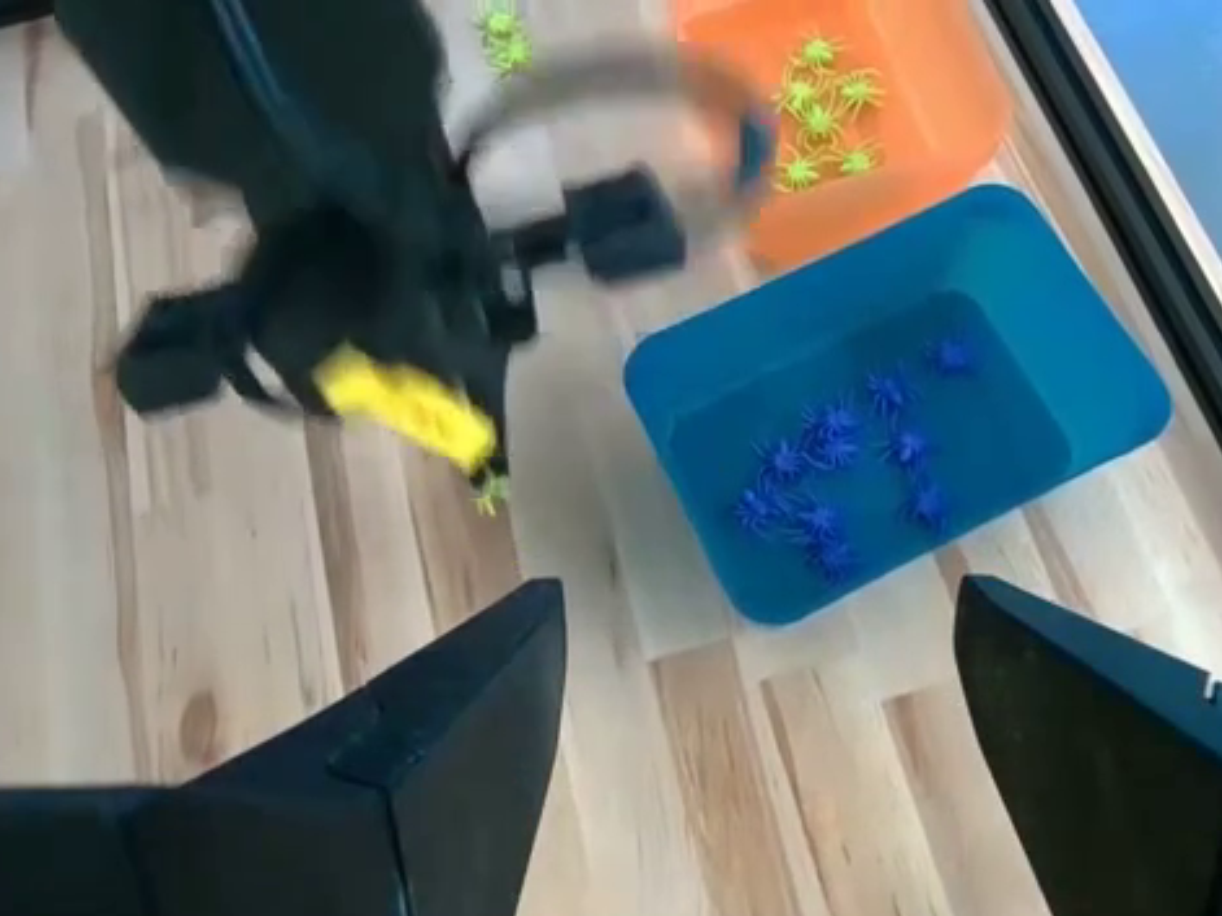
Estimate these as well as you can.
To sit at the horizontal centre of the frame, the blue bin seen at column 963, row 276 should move left.
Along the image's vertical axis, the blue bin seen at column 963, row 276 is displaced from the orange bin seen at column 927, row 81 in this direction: down.
